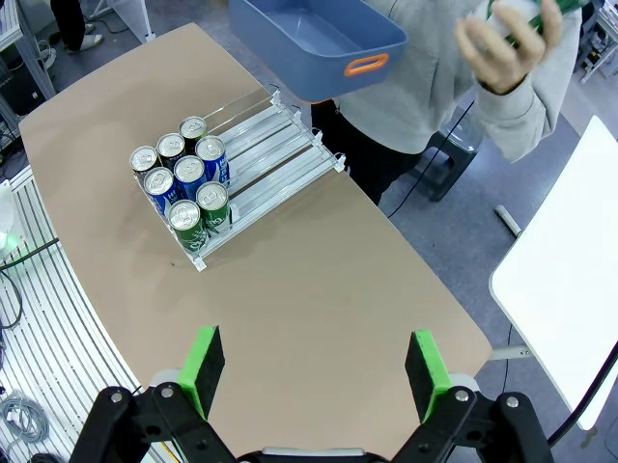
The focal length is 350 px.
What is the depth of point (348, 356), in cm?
62.2
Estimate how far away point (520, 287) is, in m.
0.733
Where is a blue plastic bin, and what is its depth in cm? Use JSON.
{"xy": [323, 39], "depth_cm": 55.2}
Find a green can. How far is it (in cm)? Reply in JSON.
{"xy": [213, 202], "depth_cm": 53.5}
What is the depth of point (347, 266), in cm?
68.0
